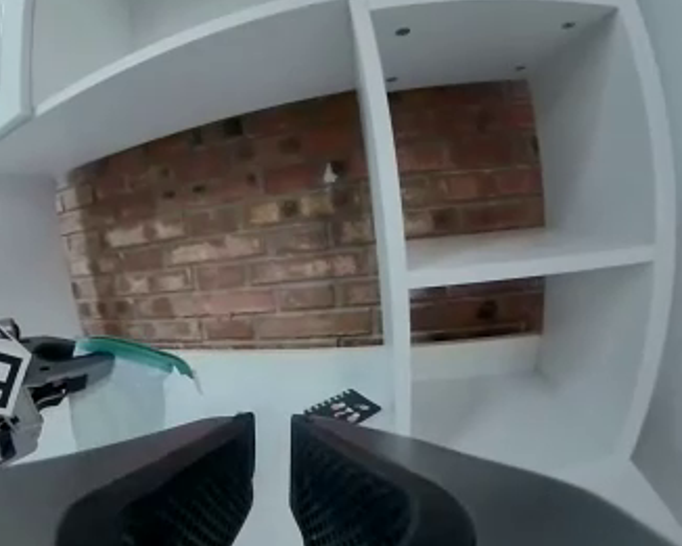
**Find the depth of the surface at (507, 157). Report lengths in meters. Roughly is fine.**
Looks like 0.54 meters.

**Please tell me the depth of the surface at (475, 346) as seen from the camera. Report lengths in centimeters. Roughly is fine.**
About 53 centimeters from the camera.

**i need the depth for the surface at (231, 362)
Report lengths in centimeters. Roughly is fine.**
I'd estimate 55 centimeters.

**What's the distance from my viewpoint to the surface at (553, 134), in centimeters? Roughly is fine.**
That's 39 centimeters.

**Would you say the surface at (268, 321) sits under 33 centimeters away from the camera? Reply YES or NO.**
NO

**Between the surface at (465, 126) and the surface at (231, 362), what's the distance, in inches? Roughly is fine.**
The distance is about 24 inches.

